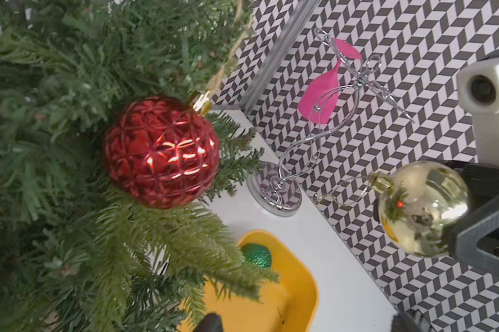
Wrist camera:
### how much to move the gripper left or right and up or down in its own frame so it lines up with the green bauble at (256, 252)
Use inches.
2 inches to the left, 11 inches down

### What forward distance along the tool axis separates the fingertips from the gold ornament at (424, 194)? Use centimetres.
Around 8 centimetres

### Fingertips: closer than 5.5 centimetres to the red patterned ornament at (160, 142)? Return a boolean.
False

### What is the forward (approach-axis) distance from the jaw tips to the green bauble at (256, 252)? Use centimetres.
Around 31 centimetres

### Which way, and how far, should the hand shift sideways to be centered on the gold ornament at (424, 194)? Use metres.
0.08 metres to the right

